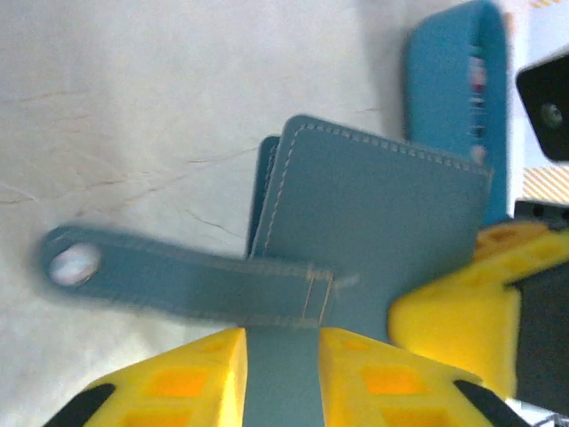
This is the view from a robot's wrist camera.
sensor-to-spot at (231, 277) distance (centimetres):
9.8
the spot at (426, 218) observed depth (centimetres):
11.0
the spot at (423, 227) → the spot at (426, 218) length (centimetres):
0.3
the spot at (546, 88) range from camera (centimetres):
13.5
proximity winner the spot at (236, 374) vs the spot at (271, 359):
spot at (236, 374)
